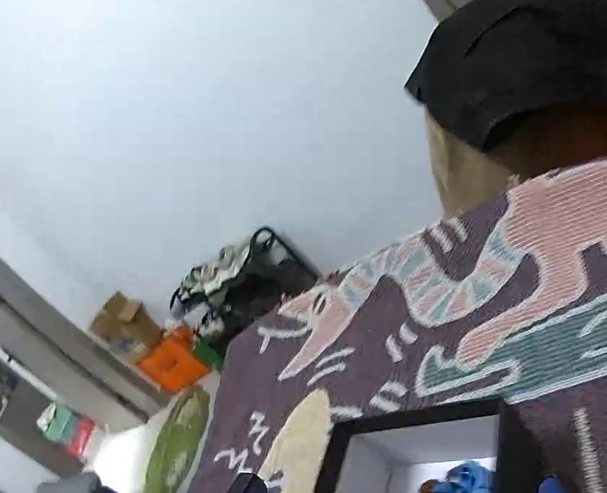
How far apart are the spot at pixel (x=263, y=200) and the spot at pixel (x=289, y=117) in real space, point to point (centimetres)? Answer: 39
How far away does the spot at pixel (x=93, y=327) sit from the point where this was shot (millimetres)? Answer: 2532
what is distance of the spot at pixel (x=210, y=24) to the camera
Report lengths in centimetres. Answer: 152
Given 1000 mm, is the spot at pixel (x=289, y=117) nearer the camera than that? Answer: No.
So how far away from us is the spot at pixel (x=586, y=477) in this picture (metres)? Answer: 0.16
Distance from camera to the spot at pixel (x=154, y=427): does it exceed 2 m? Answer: Yes.
